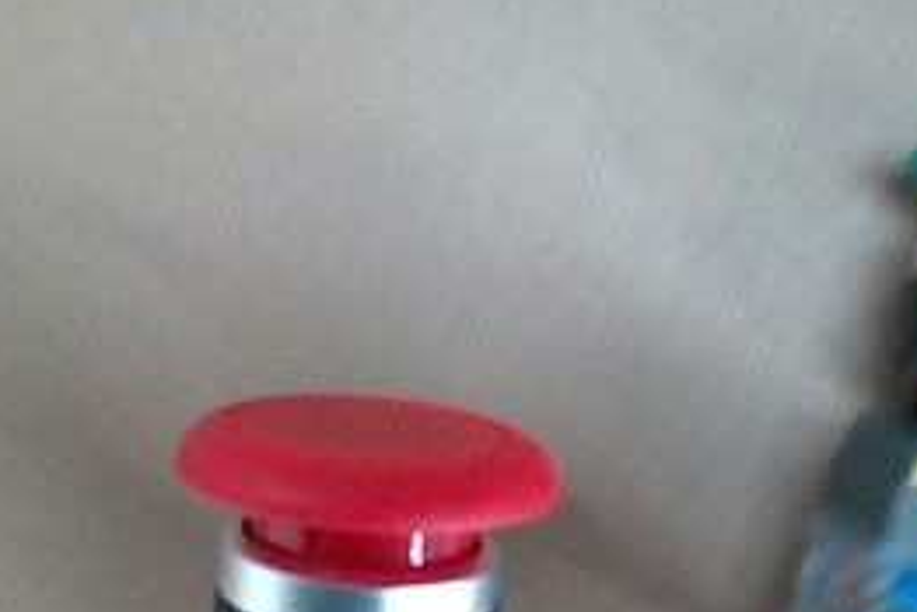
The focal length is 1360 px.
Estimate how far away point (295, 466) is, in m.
0.13
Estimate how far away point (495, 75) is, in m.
0.20
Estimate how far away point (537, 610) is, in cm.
20.3
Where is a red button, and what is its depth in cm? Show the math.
Location: (355, 470)
Endpoints: (182, 476), (555, 501)
Size in the image = √((555 − 182)² + (501 − 476)²) = 374 px
True size ≈ 3.8 cm
Distance = focal length × true size ÷ size in the image = 1360 × 3.8 ÷ 374 = 13.8 cm
